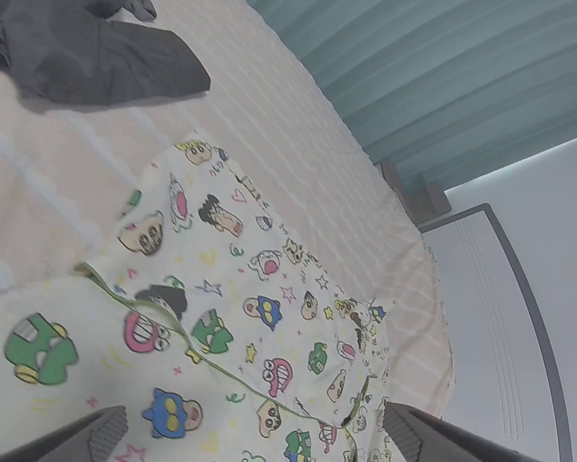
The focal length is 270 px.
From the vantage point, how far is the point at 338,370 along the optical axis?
0.38 meters

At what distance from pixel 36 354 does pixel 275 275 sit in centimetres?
27.9

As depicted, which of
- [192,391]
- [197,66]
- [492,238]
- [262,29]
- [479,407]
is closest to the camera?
[192,391]

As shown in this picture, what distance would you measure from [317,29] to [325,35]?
2.00 inches

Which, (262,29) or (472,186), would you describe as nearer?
(262,29)

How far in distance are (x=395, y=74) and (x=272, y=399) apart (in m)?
1.58

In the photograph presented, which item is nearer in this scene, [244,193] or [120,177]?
[120,177]

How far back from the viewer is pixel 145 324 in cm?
18.4

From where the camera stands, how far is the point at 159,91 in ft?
1.03

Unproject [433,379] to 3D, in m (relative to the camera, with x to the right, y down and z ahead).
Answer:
(0.401, 0.378, 0.622)

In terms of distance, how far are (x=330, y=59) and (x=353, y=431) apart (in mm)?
1572

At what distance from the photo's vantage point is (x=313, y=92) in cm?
102.7

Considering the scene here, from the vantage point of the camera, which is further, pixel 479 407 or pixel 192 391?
pixel 479 407

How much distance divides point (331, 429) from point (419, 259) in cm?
71.4

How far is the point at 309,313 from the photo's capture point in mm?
383

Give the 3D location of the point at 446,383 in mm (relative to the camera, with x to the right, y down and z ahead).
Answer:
(459, 406, 639)

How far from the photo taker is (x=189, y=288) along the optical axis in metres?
0.24

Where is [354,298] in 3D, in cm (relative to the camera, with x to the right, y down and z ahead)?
(13.7, 13.5, 54.5)

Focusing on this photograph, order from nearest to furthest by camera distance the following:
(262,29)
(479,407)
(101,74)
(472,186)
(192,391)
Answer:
(192,391)
(101,74)
(479,407)
(262,29)
(472,186)

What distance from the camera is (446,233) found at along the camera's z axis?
54.46 inches

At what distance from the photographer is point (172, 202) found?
0.27 meters

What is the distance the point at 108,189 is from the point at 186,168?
4.09 inches

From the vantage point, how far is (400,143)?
5.201ft
